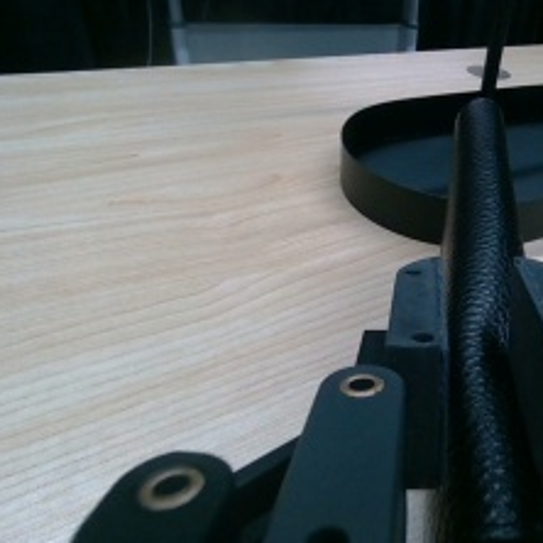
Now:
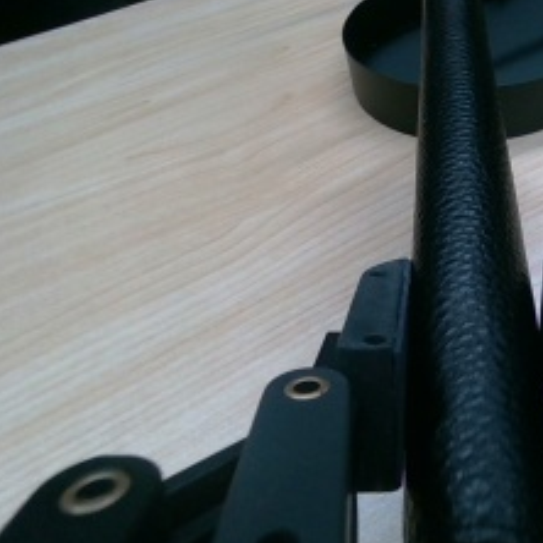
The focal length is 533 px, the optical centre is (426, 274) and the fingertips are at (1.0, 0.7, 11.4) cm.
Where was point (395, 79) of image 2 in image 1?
[383, 178]
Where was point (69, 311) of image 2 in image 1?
[26, 341]
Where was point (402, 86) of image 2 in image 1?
[389, 185]
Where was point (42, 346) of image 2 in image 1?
out of view
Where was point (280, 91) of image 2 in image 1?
[269, 171]
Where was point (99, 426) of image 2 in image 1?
[46, 463]
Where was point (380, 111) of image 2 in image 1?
[365, 204]
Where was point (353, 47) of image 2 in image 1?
[350, 144]
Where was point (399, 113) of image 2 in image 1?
[384, 209]
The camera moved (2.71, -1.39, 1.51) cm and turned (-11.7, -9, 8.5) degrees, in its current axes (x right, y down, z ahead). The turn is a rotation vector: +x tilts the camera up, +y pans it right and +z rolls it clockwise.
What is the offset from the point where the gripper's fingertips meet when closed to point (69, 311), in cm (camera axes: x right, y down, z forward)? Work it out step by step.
In image 1: (26, 341)
Lens distortion: small
Corrected for the turn = (26, 341) rotated by (11.7, 9, -8.5) degrees = (153, 277)
Shift in x = 153 - 69 = 84 px
Pixels from centre = 153 - 426 = -273 px
Depth = (focal length * move right - pixels from centre * move ahead) / shift = (533 * 2.71 - (-273) * 1.51) / 84 = (1444.43 - (-412.23)) / 84 = 1856.66 / 84 = 22.1 cm
Right of the camera ≈ -15.0 cm
Down from the camera ≈ 1.6 cm
Offset = (right, down, depth) - fingertips = (-15.0, 1.6, 22.1) - (1.0, 0.7, 11.4) = (-16.0, 0.9, 10.7) cm
Would closing now pinch that exact spot? no
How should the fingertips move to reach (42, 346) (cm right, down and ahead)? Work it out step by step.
In image 1: out of view, so can't triangulate
Depth by eye ≈ 21.0 cm
Right of the camera ≈ -15.3 cm
Down from the camera ≈ 2.9 cm
Offset = (right, down, depth) - fingertips = (-15.3, 2.9, 21.0) - (1.0, 0.7, 11.4) = (-16.3, 2.2, 9.6) cm
Would closing now pinch that exact spot? no
